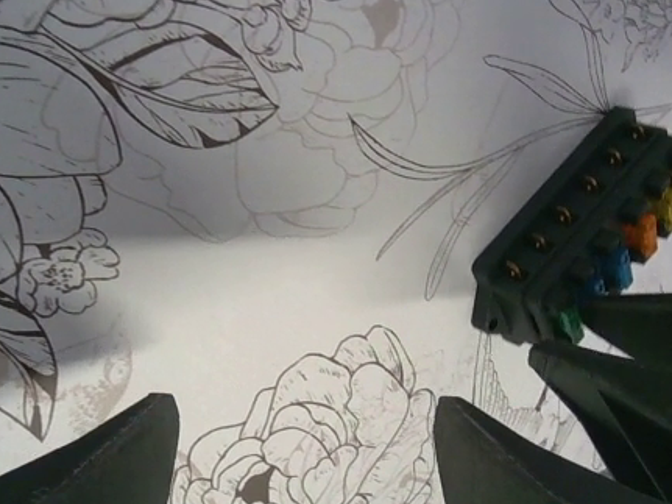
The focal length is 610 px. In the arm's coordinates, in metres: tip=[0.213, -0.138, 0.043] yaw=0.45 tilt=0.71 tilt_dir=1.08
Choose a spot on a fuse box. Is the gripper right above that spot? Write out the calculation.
Fuse box: pixel (627, 186)
Spot straight below the gripper: (211, 341)
Offset right in the image ≈ 0.165 m
Offset up in the image ≈ 0.027 m
Image right, in the arm's axes = (cos(yaw), sin(yaw)) = (cos(0.45), sin(0.45)) = (0.900, 0.435)
Image up, in the arm's axes = (-sin(yaw), cos(yaw)) = (-0.435, 0.900)
Move = offset right × image right + offset up × image up = 0.165 × (0.900, 0.435) + 0.027 × (-0.435, 0.900) = (0.137, 0.096) m
Goal = tip + move = (0.213, -0.138) + (0.137, 0.096) = (0.350, -0.042) m
Distance to move = √(0.137² + 0.096²) = 0.167 m
Lined up (within 0.02 m)? 0.167 ≥ 0.02, so no
